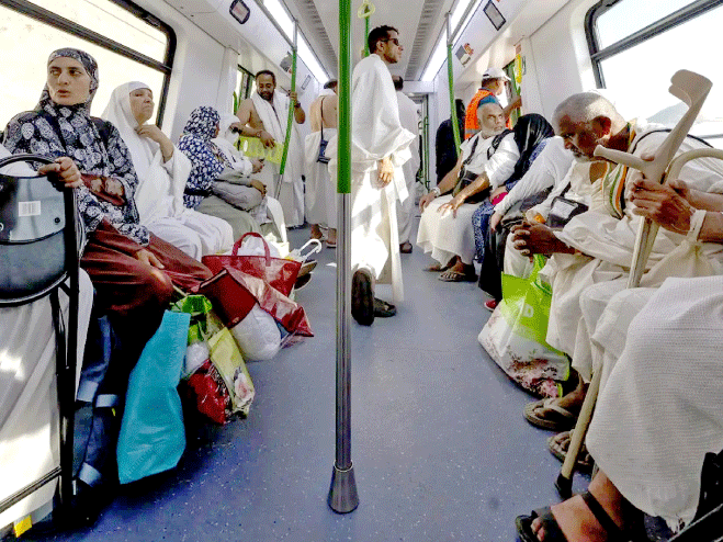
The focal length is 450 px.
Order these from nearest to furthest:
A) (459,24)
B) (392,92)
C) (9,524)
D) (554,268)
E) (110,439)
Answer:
1. (9,524)
2. (110,439)
3. (554,268)
4. (392,92)
5. (459,24)

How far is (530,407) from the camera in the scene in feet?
5.55

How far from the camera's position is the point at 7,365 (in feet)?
3.25

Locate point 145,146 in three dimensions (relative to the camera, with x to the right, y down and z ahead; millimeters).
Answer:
(-1344, -773, 2717)

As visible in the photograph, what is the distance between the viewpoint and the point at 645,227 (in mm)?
1179

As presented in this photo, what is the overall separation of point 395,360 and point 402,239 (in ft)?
8.92

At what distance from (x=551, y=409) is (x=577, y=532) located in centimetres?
60

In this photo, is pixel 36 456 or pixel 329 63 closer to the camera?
pixel 36 456

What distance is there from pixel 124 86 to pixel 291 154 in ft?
11.0

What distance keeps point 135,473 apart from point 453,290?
262 centimetres

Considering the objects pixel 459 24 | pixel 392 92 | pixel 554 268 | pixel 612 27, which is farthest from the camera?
pixel 459 24

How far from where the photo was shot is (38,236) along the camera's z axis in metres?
0.98

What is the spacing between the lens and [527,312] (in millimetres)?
1922

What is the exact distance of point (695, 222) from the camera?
3.74ft

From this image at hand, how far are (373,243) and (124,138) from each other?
63.2 inches

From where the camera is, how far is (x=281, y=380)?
6.44 ft

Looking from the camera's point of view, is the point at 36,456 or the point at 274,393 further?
the point at 274,393

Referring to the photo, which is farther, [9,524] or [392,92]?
[392,92]

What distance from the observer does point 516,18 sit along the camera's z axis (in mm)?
4409

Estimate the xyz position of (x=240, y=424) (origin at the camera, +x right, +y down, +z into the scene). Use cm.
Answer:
(-44, 56, 162)

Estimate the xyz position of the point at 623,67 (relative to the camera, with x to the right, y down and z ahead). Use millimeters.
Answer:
(2190, -1706, 3854)

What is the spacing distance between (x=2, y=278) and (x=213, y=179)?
256 cm

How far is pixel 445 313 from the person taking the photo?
9.48ft
